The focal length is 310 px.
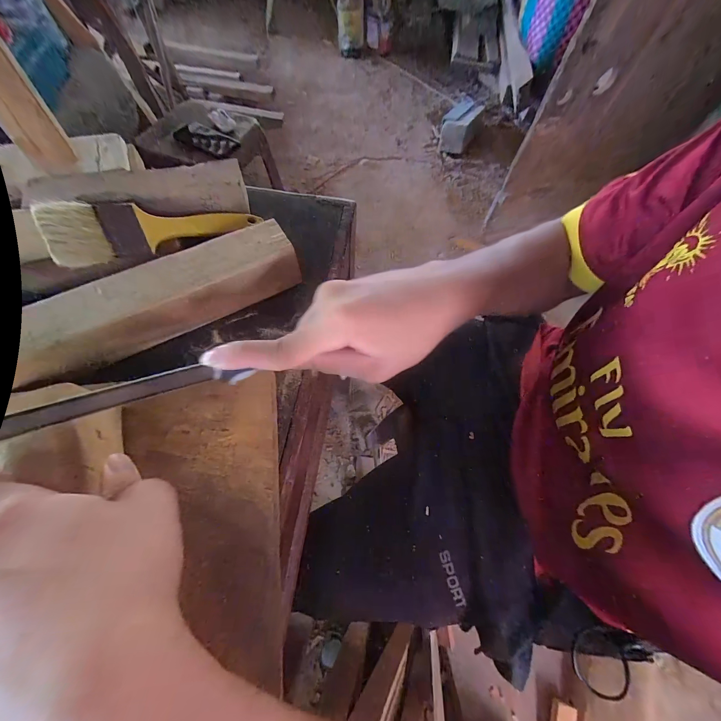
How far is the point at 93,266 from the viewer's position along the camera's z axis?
0.801 ft

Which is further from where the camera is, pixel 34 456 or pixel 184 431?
pixel 184 431

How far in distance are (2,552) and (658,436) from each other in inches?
12.85

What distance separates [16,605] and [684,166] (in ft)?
1.431

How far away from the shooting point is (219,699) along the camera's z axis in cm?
11.4

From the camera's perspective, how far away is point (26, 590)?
111mm

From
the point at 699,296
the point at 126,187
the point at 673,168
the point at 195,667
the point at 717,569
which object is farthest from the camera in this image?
the point at 126,187

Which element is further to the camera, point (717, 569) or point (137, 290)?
point (137, 290)

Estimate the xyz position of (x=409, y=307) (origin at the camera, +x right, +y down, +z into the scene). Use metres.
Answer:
(0.032, -0.035, 0.201)

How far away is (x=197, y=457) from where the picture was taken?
213 mm

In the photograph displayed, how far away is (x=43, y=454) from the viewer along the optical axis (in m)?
0.161

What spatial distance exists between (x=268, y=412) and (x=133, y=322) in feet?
0.419

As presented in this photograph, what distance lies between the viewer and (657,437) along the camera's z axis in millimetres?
187

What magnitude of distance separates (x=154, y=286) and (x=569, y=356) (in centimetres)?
36.5

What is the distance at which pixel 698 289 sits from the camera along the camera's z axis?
0.184 metres

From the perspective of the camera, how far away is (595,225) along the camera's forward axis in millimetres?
279

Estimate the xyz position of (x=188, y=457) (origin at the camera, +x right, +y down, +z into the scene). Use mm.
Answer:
(-119, 68, 213)

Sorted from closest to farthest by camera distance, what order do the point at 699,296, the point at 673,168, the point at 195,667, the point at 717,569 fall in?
1. the point at 195,667
2. the point at 717,569
3. the point at 699,296
4. the point at 673,168

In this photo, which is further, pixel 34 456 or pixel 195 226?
pixel 195 226

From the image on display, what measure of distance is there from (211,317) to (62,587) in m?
0.207

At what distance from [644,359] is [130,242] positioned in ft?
1.316

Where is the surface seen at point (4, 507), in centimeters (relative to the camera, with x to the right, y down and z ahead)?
(-14.9, 6.2, 12.8)

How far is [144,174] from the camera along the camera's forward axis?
0.996 feet
